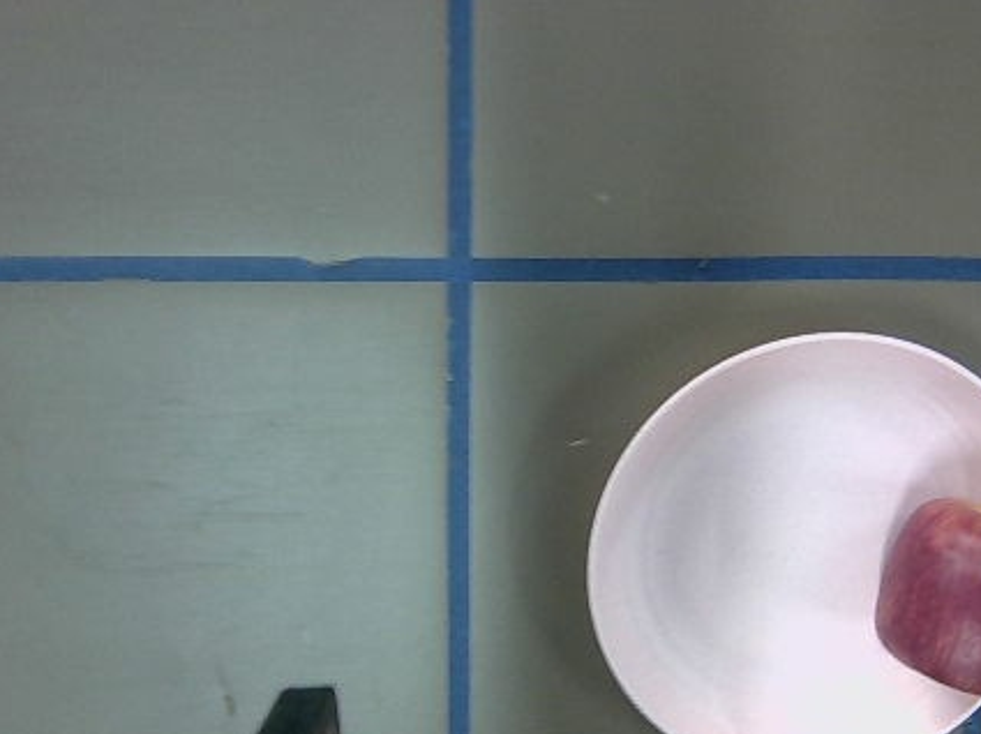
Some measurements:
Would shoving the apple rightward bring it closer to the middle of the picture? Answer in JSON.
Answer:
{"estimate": "no"}
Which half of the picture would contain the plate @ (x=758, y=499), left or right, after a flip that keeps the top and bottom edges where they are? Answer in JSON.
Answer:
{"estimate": "left"}
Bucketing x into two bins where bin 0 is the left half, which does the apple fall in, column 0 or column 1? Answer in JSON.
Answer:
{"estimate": "column 1"}
